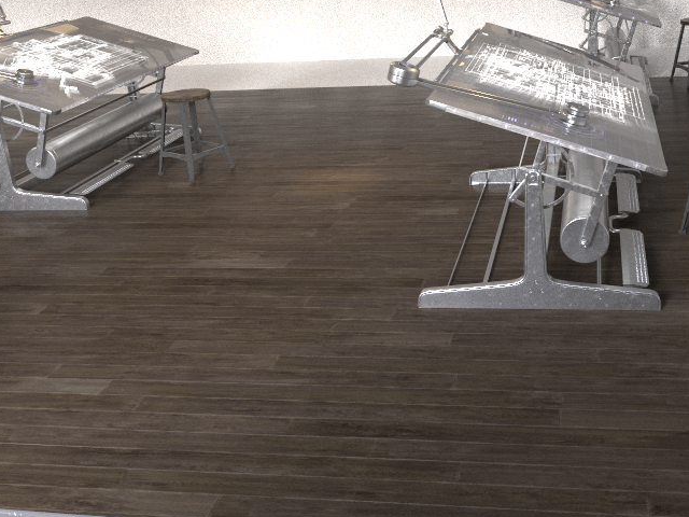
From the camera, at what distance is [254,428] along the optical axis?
320cm

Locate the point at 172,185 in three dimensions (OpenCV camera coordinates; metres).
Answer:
(-1.07, -0.46, 6.05)

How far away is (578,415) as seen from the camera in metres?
3.06

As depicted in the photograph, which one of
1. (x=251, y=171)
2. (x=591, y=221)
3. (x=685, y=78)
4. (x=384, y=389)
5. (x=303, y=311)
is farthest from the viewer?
(x=685, y=78)

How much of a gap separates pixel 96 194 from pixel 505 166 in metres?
2.53

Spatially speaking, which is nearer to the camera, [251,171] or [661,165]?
[661,165]

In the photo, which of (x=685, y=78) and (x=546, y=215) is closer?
(x=546, y=215)

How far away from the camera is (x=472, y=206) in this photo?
5141mm

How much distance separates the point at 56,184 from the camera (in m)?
6.32

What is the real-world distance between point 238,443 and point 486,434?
793mm

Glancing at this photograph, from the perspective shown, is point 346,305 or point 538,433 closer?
point 538,433

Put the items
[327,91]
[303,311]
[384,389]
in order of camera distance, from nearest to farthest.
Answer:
[384,389], [303,311], [327,91]

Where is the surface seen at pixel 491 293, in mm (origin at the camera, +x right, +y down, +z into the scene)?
(599, 143, 3859)

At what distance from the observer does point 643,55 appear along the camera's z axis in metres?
8.99

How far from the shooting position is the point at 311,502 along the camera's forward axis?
278 centimetres

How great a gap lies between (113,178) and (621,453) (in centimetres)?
437

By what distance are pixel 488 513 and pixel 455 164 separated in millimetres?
3569

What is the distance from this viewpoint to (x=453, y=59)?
13.7 feet

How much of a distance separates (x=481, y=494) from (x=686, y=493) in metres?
0.57

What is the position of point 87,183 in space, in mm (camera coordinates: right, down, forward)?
(-1564, -462, 5969)

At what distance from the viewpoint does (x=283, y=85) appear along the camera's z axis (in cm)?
902

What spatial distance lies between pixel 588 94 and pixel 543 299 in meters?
1.04

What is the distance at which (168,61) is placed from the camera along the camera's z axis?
6736mm
